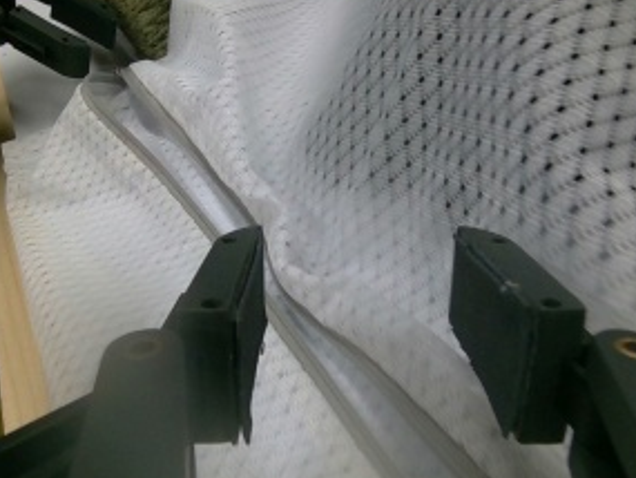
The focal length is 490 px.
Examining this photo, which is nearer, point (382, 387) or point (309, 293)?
point (382, 387)

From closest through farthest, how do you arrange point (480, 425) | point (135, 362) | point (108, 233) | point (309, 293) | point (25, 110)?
point (135, 362) → point (480, 425) → point (309, 293) → point (108, 233) → point (25, 110)

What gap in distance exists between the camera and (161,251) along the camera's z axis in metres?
0.205

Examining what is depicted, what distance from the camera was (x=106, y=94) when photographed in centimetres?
29.3

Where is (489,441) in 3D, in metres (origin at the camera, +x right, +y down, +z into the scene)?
(0.038, 0.044, 0.107)

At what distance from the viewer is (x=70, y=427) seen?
6.4 cm

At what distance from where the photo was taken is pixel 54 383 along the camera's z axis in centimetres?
19.8

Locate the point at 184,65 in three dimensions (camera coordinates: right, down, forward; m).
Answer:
(-0.075, -0.096, 0.268)

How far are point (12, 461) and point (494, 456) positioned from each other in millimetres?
90

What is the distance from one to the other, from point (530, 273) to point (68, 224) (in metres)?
0.226

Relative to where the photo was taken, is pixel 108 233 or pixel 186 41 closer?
pixel 108 233

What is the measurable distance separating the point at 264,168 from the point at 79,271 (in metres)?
0.095

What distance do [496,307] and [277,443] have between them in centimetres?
9.4

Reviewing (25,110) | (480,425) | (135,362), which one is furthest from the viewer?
(25,110)

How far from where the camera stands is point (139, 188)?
0.235 meters

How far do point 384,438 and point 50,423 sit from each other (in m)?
0.098

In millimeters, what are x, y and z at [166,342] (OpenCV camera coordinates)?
(-22, 15, 71)

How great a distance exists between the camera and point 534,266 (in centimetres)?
8.2

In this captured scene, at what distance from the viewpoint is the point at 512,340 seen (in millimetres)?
74

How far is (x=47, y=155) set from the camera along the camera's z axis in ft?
0.887

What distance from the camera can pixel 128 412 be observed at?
2.30 inches

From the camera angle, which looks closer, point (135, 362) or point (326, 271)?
point (135, 362)

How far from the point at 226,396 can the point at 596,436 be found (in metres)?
0.053
